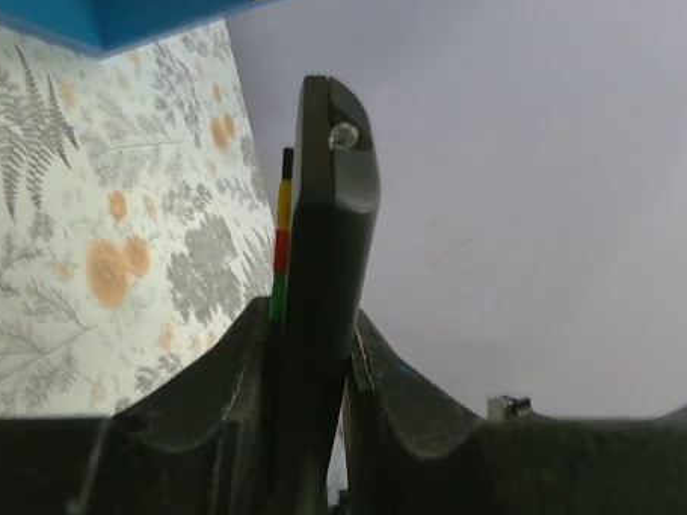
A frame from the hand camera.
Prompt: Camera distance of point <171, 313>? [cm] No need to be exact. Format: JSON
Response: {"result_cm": 45}

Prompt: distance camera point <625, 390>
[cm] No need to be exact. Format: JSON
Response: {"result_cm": 75}

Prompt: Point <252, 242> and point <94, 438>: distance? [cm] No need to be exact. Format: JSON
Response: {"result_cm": 63}

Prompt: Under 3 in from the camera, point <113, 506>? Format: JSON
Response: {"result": true}

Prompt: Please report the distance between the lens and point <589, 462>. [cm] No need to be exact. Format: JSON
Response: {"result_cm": 3}

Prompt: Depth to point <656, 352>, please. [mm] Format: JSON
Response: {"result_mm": 738}

